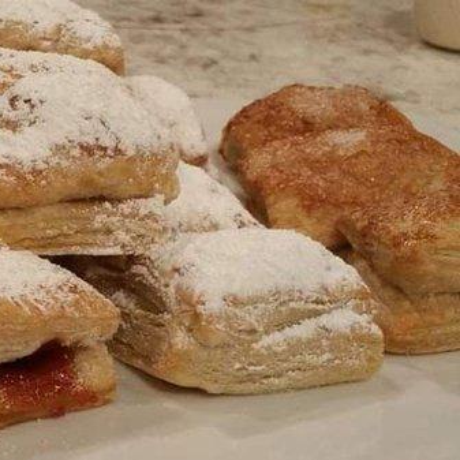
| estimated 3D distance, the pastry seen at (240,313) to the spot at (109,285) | 0.046 m |
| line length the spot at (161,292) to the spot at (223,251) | 0.020 m |
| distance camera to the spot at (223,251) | 0.471 m |
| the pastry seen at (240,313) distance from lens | 0.461 m |
